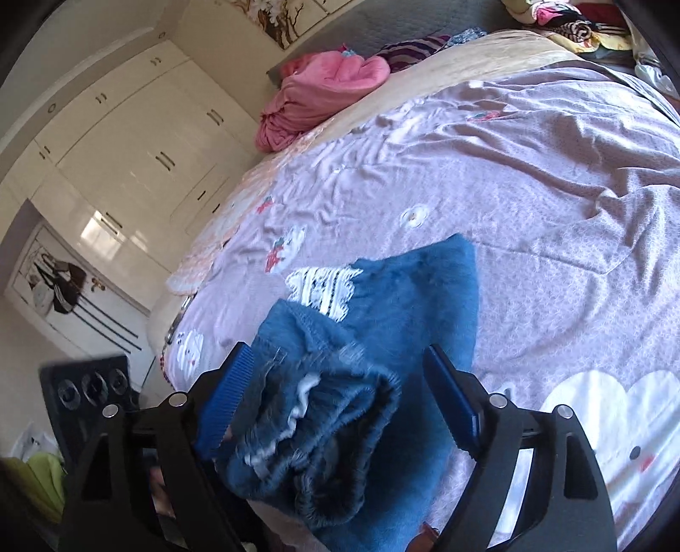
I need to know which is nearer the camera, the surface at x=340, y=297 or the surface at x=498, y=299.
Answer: the surface at x=498, y=299
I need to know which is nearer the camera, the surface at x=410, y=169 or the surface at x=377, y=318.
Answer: the surface at x=377, y=318
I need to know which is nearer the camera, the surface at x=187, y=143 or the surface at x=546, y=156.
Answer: the surface at x=546, y=156
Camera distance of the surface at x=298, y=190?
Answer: 55.4 centimeters
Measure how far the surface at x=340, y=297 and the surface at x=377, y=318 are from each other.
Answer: 3.7 centimeters
